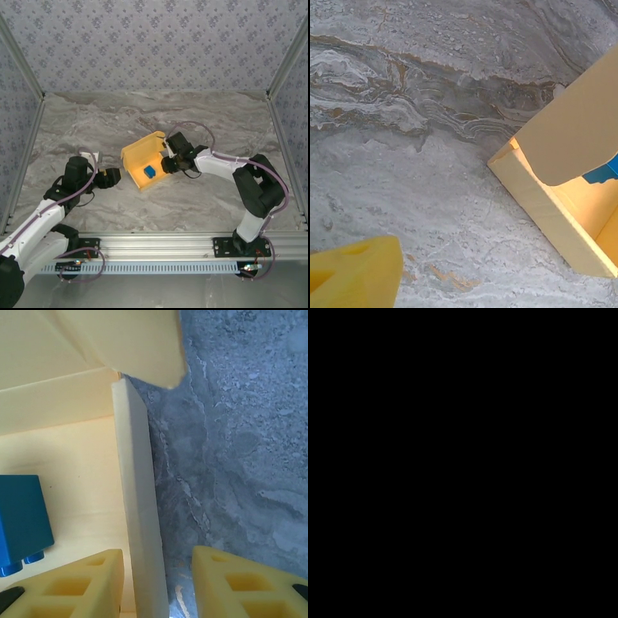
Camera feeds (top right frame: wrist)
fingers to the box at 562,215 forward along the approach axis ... 7.7 centimeters
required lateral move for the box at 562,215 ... right
